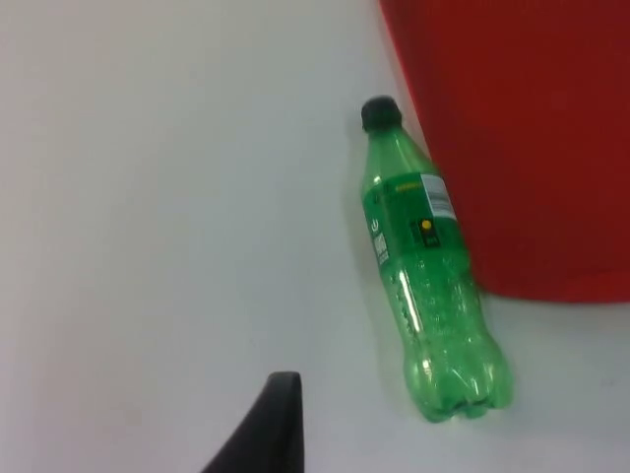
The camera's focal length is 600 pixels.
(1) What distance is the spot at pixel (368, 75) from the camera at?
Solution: I'd estimate 52.7 cm.
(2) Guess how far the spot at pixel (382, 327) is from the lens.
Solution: The spot at pixel (382, 327) sits about 41.7 cm away.
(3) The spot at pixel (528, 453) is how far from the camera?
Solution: Roughly 38.1 cm from the viewpoint.
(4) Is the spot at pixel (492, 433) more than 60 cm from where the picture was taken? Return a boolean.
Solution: false
